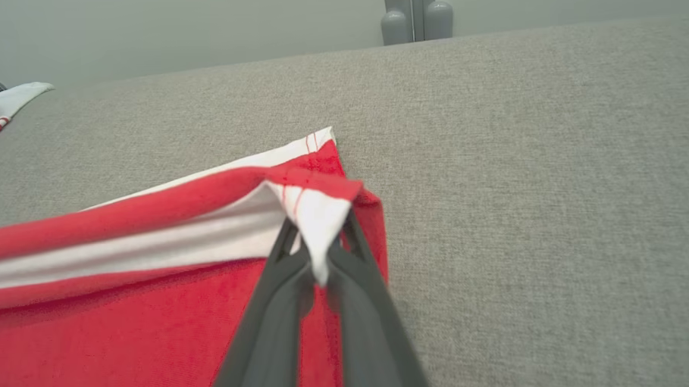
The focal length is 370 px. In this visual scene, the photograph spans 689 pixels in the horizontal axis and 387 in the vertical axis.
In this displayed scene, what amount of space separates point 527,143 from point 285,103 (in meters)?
0.170

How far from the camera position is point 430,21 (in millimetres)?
575

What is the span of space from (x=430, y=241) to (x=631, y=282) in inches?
3.24

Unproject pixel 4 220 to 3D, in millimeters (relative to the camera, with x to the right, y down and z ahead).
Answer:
(-272, 22, 271)

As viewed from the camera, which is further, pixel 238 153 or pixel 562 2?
pixel 562 2

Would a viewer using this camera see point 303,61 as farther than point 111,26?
No

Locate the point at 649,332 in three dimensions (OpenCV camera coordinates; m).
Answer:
(0.119, 0.054, 0.156)

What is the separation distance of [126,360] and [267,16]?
0.567m

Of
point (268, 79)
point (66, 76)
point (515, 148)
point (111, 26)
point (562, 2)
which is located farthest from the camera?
point (66, 76)

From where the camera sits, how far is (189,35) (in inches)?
25.31

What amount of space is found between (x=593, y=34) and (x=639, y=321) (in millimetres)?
215

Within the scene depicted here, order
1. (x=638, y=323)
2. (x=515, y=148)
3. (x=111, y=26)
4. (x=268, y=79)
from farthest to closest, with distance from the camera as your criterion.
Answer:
1. (x=111, y=26)
2. (x=268, y=79)
3. (x=515, y=148)
4. (x=638, y=323)

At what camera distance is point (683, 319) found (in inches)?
6.16

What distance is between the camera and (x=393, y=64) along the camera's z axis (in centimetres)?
30.1

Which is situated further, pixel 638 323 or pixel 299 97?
pixel 299 97

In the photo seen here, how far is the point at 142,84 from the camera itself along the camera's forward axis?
1.239 feet

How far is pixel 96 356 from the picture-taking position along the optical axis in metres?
0.168

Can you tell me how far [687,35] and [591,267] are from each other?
202 millimetres

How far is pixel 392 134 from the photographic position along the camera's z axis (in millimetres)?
243

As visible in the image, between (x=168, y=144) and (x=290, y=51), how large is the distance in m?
0.424

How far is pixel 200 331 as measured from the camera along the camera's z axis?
0.161 meters

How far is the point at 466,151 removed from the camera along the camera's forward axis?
22.3cm

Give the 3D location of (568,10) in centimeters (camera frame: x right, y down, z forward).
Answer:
(31.6, -25.9, 54.0)
